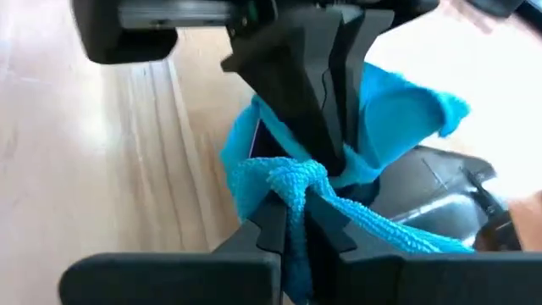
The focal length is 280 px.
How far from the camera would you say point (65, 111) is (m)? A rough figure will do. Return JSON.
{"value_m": 0.15}
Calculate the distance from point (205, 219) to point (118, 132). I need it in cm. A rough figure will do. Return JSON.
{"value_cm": 7}
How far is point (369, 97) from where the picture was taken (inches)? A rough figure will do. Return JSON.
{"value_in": 6}
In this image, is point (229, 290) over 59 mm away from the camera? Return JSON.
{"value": false}
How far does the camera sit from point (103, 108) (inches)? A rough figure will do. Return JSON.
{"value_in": 6}
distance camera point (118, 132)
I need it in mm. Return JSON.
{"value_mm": 151}
